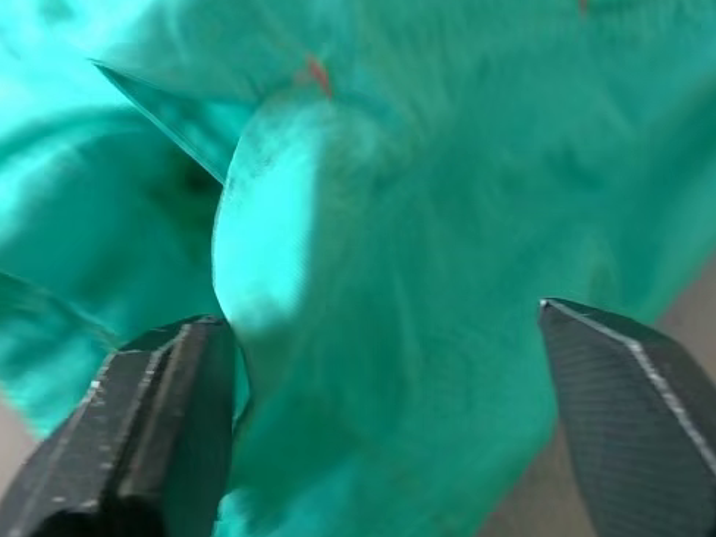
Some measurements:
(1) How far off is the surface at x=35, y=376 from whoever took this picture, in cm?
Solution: 10.0
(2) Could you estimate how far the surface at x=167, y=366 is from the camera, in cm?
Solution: 7.1
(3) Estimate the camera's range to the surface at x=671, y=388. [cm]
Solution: 7.0
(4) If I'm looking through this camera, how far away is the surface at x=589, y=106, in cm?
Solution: 17.2
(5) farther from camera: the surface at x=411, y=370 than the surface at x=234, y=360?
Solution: yes
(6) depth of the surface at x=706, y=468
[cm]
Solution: 6.2
